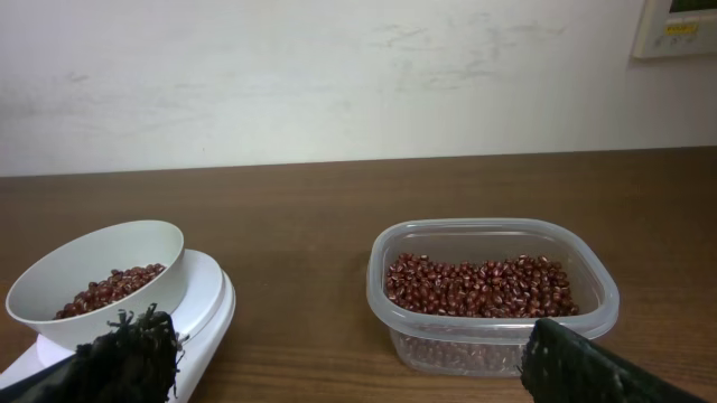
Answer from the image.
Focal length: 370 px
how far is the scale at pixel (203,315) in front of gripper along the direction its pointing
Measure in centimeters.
15.4 centimeters
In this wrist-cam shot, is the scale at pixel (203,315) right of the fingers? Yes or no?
No
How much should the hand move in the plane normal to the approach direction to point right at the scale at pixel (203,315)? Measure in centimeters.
Left: 12.3 centimeters, down: 13.3 centimeters
